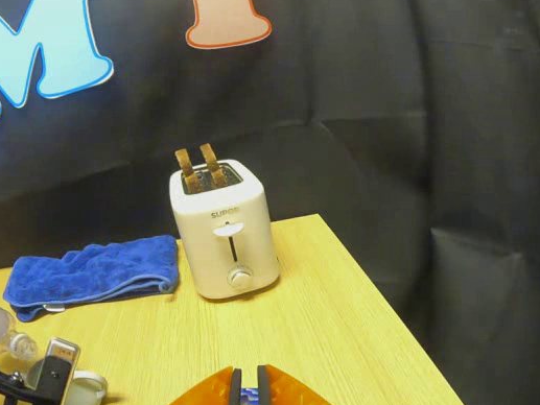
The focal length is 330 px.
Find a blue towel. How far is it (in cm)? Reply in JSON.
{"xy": [112, 271], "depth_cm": 51.3}
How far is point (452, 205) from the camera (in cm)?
48.2
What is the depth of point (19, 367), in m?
0.353
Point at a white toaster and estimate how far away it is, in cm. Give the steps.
Position in the image: (224, 219)
Edge pixels: (178, 229), (267, 210)
Span in pixels = √((267 − 178)² + (229 − 210)²) = 91 px
Physical span ≈ 11.5 cm
Depth = focal length × physical span ÷ span in pixels = 330 × 11.5 ÷ 91 = 41.7 cm
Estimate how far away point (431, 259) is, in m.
0.542
